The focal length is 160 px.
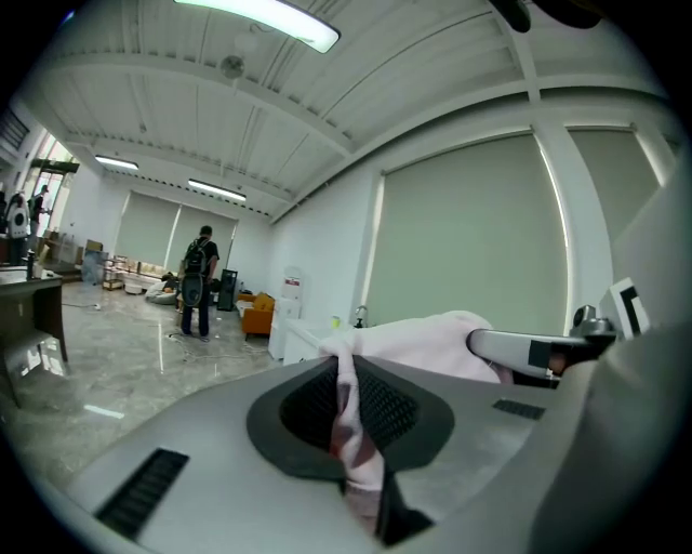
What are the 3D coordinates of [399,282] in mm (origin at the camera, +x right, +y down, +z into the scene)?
(468, 44, 1371)

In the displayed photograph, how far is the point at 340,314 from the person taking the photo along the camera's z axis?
5.375 ft

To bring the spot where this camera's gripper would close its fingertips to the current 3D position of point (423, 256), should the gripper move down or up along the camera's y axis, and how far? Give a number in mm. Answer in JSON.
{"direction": "up", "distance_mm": 223}

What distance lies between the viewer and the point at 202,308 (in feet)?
6.483

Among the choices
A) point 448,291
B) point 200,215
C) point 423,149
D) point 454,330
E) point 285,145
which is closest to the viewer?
point 454,330

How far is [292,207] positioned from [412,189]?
303.2 centimetres

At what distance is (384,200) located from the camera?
1.677 m

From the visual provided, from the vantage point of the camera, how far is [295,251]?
9.510 ft

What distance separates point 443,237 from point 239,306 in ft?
11.972

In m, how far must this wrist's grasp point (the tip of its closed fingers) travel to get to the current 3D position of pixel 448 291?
1.183

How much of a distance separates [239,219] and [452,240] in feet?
16.267

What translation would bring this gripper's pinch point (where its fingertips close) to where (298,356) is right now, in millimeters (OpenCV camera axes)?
(-361, 547, 1045)

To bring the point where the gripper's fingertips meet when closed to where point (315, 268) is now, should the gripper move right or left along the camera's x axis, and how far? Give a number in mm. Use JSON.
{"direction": "left", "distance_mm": 418}

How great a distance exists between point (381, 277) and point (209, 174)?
3.534 m

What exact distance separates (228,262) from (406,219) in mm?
4511

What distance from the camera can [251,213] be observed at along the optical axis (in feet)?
13.670

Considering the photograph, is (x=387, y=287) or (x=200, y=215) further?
(x=200, y=215)

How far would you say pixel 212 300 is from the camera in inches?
150.29

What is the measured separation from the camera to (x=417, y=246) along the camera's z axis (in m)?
1.295

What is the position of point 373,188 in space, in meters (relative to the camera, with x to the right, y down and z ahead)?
(0.313, -0.987, 1.665)

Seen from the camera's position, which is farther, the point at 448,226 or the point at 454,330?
the point at 448,226

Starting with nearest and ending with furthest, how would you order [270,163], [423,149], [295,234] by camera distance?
1. [423,149]
2. [270,163]
3. [295,234]

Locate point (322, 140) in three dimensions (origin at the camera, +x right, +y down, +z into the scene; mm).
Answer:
(-251, -1542, 1503)

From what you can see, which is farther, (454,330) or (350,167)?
(350,167)

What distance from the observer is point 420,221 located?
51.65 inches

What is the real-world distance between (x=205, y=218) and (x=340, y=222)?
4.214 meters

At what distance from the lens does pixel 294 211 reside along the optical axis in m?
3.454
